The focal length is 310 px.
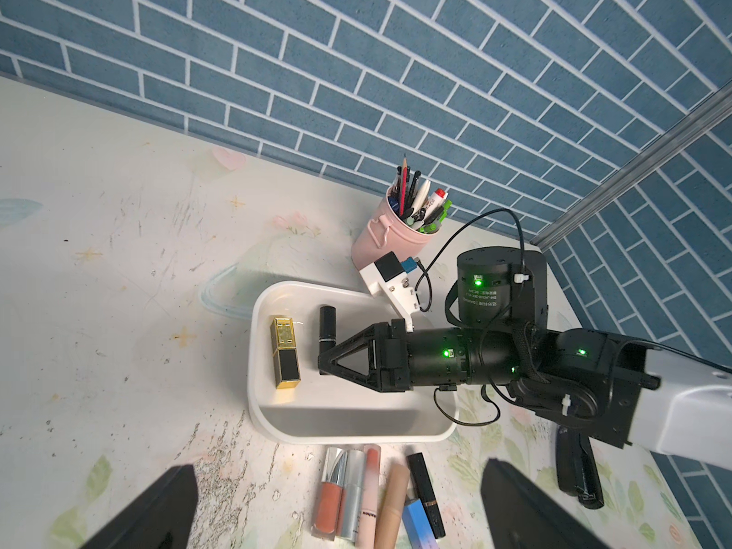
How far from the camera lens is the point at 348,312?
39.1cm

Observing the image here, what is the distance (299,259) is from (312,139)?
23.8cm

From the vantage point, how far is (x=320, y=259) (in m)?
0.474

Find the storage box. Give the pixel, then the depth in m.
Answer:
(347, 408), 0.363 m

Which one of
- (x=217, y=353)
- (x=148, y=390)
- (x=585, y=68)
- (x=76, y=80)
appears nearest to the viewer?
(x=148, y=390)

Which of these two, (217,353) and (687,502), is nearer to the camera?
(217,353)

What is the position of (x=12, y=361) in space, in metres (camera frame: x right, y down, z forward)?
(-0.311, 0.071, 0.237)

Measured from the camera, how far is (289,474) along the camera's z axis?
0.974 ft

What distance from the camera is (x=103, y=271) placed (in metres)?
0.313

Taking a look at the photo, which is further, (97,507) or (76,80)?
(76,80)

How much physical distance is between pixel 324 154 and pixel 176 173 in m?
0.265

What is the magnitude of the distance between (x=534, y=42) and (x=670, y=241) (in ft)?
1.542

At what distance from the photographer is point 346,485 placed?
304mm

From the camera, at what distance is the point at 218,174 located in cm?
46.8

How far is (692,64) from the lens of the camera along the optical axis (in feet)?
1.932

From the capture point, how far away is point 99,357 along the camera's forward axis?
270mm

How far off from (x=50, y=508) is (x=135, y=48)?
0.519 metres

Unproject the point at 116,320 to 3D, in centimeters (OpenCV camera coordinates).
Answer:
(-25.9, 4.5, 29.4)
